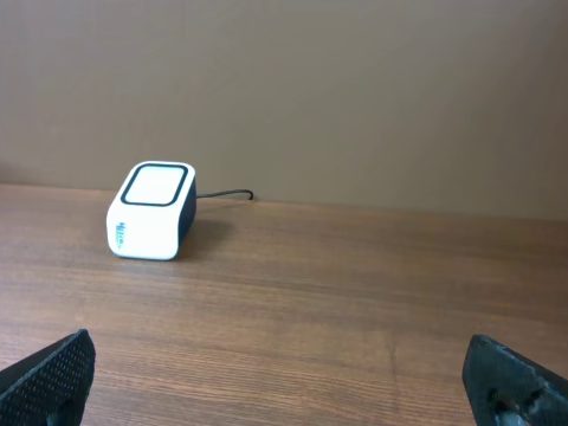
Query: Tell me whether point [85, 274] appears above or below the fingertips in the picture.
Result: Above.
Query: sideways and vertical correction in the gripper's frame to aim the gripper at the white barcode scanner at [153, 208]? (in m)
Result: Left: 0.152m and down: 0.115m.
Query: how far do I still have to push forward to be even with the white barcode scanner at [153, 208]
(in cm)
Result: 34.3cm.
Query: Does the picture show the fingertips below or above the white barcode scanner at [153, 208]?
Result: Below.
